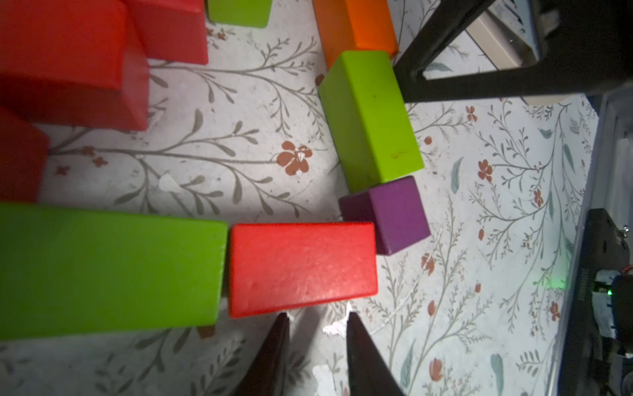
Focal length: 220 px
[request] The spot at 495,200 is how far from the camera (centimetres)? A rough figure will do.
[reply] It's 18 centimetres away.
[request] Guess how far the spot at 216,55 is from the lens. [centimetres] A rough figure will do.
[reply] The camera is 11 centimetres from the spot at 216,55.
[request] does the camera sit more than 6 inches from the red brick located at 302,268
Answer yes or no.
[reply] no
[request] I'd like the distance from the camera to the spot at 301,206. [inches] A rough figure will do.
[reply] Maybe 4 inches.
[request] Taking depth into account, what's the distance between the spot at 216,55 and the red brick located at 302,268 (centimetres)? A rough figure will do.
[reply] My estimate is 10 centimetres.
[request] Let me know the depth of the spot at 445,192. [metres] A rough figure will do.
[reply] It's roughly 0.16 metres from the lens.
